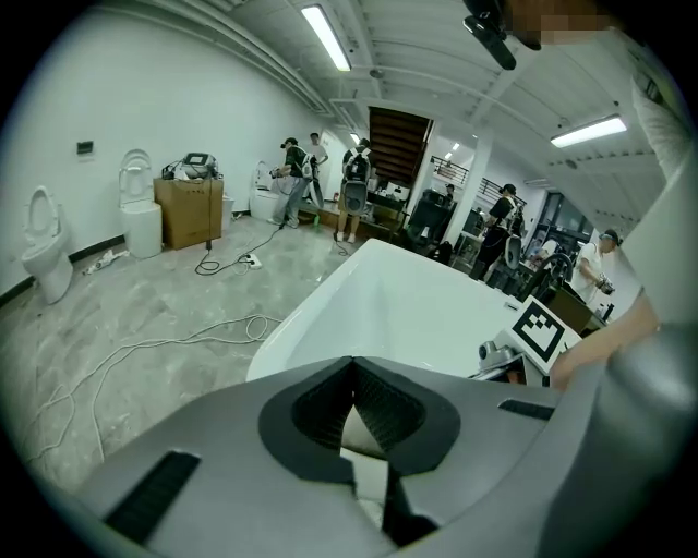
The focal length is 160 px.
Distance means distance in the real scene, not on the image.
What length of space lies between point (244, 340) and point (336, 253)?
1.502 m

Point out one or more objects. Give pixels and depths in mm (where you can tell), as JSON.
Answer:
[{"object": "cardboard box", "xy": [188, 211]}, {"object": "tub", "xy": [414, 305], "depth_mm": 683}]

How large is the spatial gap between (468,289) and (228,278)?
145.3cm

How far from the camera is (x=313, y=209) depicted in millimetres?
3145

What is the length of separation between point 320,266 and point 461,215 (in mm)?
2624

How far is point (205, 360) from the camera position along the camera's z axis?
541 millimetres

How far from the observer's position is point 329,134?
3.628 metres

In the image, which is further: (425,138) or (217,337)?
(425,138)

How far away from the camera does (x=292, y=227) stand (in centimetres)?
251.7

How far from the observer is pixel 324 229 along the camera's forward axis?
113.22 inches

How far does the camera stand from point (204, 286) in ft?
2.945

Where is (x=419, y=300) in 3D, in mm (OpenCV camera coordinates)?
(296, 92, 674)

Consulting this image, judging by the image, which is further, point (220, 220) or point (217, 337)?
point (220, 220)

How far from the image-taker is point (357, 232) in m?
2.967

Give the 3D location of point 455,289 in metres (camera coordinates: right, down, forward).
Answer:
(0.445, 0.044, 0.630)

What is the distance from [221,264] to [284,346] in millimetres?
1414

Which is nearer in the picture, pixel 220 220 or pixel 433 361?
pixel 433 361

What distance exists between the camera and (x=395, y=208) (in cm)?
235.3
